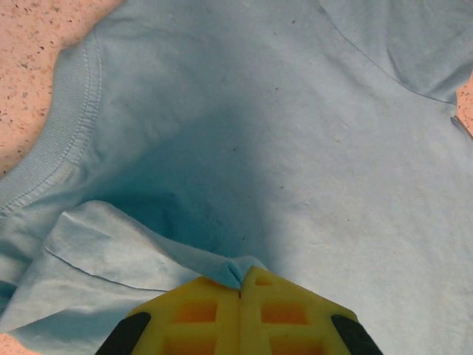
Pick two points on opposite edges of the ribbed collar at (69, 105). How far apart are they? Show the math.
Real size ~ 11.8 cm
Edges: (22, 206), (98, 46)
Size in the image = sqrt((98 - 22)**2 + (206 - 46)**2) = 177 px
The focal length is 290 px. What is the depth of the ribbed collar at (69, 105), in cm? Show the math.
Distance from the camera = focal length * real size / size in the image = 290 * 11.8 / 177 = 19.3 cm
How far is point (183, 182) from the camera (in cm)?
21.4
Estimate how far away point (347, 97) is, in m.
0.234
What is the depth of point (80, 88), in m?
0.187
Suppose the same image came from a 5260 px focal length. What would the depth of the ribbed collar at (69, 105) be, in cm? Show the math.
Distance from the camera = focal length * real size / size in the image = 5260 * 11.8 / 177 = 350.7 cm
